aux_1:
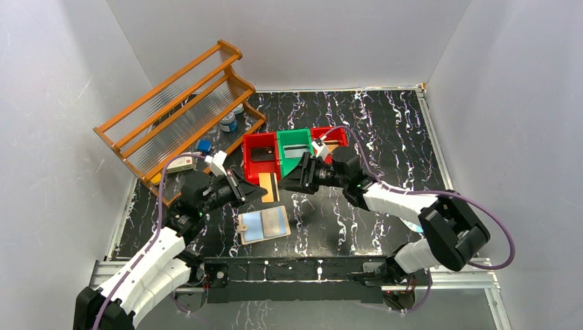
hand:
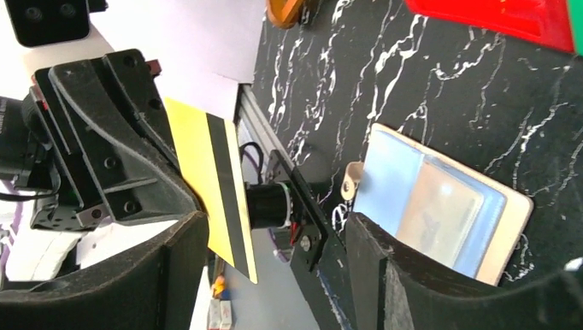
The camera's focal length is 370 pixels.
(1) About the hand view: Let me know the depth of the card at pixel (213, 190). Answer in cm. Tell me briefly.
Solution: 17.1 centimetres.
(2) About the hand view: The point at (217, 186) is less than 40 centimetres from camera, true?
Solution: yes
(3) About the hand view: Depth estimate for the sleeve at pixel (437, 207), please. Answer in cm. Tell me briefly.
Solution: 26.1 centimetres from the camera.
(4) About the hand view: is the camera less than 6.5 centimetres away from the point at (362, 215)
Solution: no
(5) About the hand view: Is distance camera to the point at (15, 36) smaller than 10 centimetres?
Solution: no
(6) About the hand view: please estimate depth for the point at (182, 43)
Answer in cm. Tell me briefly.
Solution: 65.3 centimetres or so.
